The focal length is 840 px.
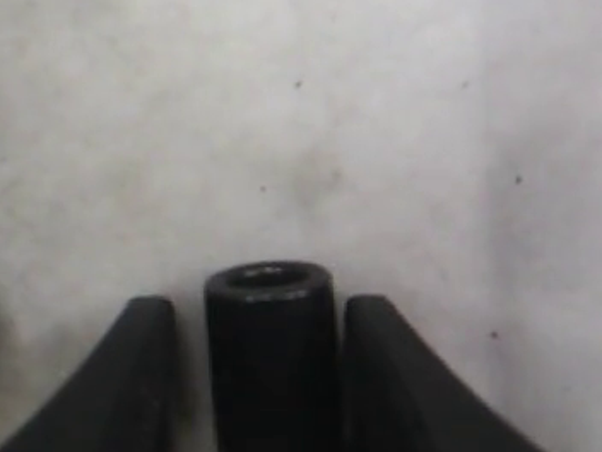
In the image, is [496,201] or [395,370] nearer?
[395,370]

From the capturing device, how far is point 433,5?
0.120m

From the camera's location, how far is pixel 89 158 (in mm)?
118

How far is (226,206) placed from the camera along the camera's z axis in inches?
4.79

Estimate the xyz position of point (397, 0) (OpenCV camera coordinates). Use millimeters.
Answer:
(14, -33, 119)

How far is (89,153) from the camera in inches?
4.63

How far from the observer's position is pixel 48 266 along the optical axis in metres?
0.120

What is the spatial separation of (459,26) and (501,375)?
5.3cm

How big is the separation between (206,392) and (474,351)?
0.134ft

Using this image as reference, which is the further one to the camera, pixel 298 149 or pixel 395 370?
pixel 298 149

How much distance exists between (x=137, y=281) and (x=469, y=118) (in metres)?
0.054

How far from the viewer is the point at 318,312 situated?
0.360 feet

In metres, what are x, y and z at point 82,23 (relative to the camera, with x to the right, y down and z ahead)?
(-0.031, -0.028, 0.114)

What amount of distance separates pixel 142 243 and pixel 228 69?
0.092 feet

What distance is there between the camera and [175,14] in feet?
0.379

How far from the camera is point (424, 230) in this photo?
0.127 metres

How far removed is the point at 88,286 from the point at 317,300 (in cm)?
3.5

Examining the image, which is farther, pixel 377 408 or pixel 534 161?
pixel 534 161

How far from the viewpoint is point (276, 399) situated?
0.110 m

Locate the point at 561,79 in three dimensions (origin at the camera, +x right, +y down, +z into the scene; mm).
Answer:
(39, -22, 125)
